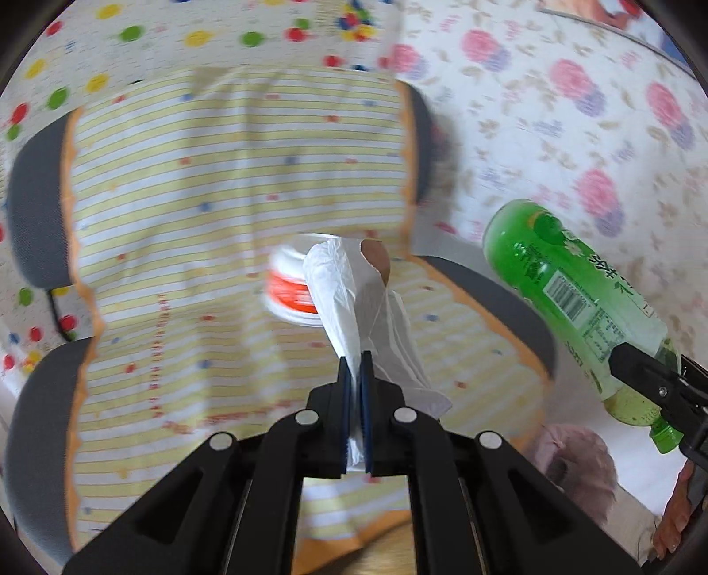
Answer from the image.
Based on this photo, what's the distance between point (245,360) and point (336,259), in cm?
approx. 19.6 cm
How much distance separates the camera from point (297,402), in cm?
approx. 22.8 cm
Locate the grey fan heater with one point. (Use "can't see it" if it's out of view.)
can't see it
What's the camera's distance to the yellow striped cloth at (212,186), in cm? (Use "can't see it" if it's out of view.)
approx. 30.2 cm
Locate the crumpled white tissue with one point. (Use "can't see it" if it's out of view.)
(354,301)
